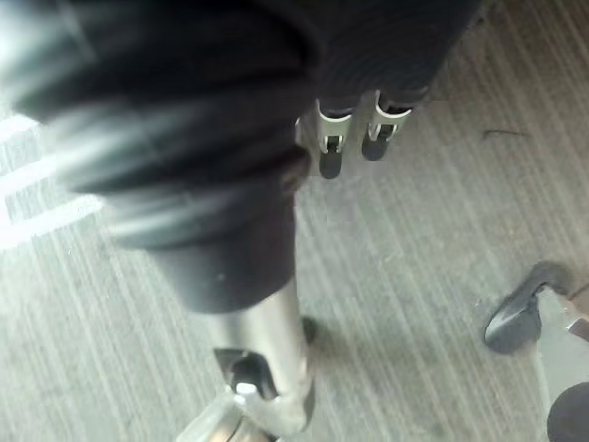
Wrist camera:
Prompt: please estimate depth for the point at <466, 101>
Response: approx. 53.6cm

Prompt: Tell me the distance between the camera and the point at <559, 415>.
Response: approx. 26.7cm

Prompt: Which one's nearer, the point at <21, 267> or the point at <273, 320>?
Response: the point at <273, 320>

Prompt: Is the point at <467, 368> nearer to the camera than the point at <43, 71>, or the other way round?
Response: the point at <43, 71>

